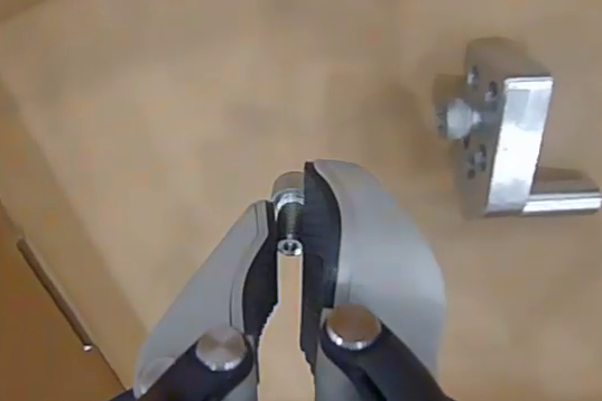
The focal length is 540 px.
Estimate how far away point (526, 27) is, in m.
0.126
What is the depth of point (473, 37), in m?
0.130
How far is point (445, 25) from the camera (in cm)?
13.1
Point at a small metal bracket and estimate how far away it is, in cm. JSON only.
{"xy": [493, 115], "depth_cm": 11.8}
